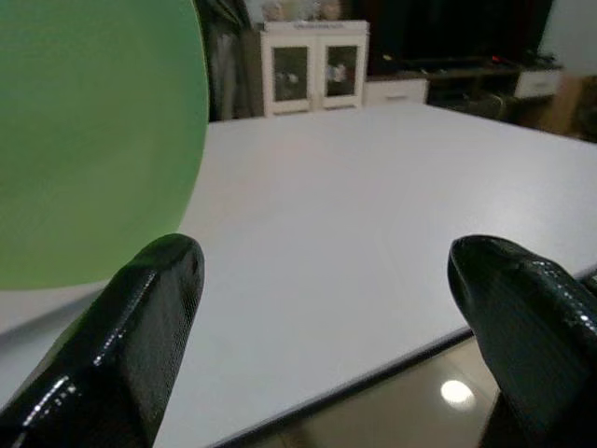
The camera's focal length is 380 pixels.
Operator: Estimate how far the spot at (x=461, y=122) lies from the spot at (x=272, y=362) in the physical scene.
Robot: Roughly 799 mm.
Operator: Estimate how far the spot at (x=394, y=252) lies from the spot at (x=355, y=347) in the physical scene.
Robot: Roughly 126 mm.
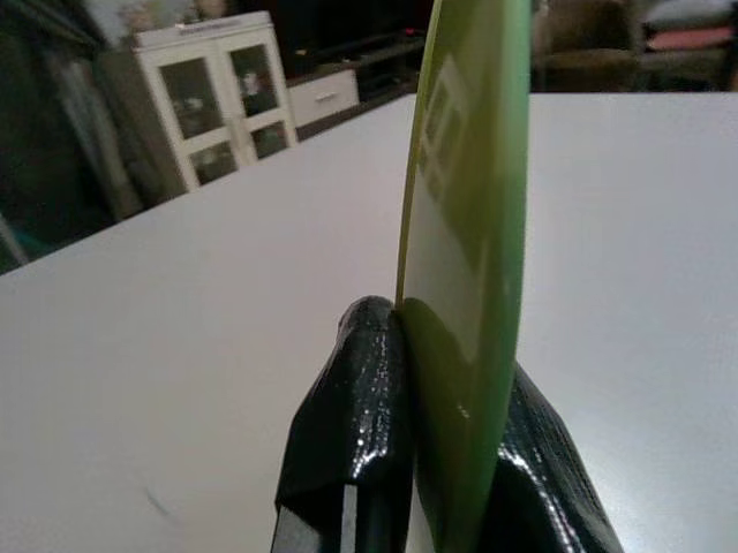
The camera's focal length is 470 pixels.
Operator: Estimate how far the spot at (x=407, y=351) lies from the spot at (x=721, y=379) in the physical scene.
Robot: Roughly 258 mm.
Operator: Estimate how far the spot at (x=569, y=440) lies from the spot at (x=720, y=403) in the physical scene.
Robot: Roughly 230 mm.
